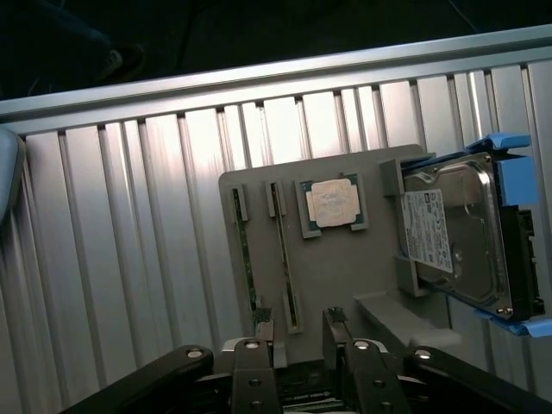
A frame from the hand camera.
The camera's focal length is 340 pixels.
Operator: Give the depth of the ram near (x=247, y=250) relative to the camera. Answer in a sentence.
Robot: From where the picture was taken, the ram near (x=247, y=250) is about 33.0 centimetres away.
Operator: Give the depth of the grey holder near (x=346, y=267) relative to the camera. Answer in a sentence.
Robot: From where the picture was taken, the grey holder near (x=346, y=267) is about 33.8 centimetres away.
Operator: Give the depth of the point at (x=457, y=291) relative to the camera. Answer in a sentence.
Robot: From where the picture was taken, the point at (x=457, y=291) is about 24.0 centimetres away.
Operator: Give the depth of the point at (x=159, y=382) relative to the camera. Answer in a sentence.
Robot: From where the picture was taken, the point at (x=159, y=382) is about 8.5 centimetres away.
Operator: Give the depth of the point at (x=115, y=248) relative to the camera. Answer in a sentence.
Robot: From where the picture was taken, the point at (x=115, y=248) is about 33.8 centimetres away.
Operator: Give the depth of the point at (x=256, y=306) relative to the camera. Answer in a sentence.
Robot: From where the picture was taken, the point at (x=256, y=306) is about 31.7 centimetres away.
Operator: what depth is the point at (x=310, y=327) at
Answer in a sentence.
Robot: The photo places the point at (x=310, y=327) at a depth of 33.5 centimetres.
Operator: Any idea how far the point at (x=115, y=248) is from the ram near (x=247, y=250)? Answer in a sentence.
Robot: The point at (x=115, y=248) and the ram near (x=247, y=250) sit about 13.3 centimetres from each other.
